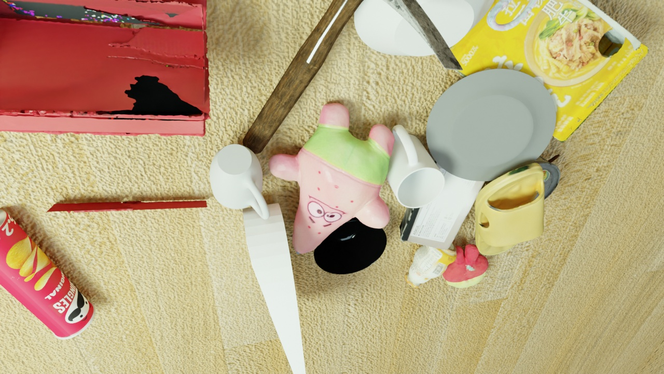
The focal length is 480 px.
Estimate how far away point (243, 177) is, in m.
0.598
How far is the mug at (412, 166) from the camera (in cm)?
70.2
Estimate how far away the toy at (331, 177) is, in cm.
69.2
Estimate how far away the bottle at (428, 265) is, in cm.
88.5
